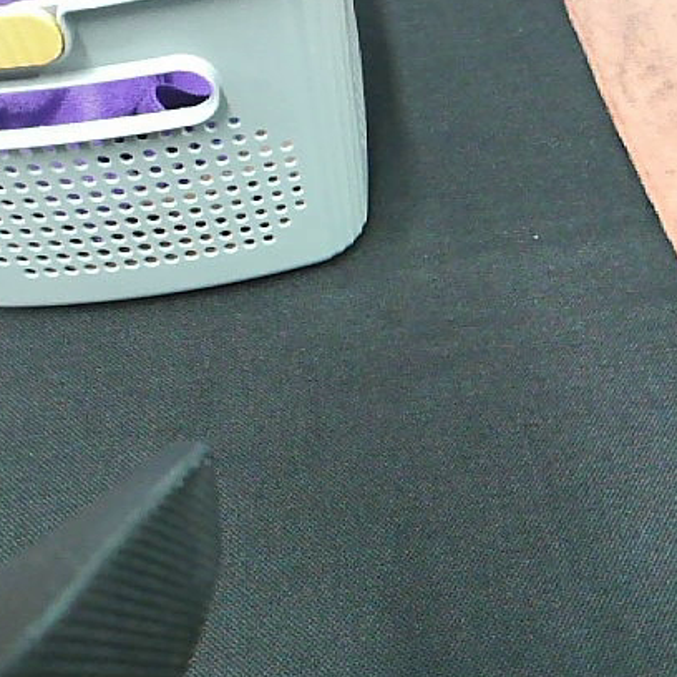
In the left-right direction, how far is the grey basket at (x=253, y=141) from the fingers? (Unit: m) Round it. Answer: left: 0.09 meters
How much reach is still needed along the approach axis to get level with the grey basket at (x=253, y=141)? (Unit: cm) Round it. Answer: 29 centimeters
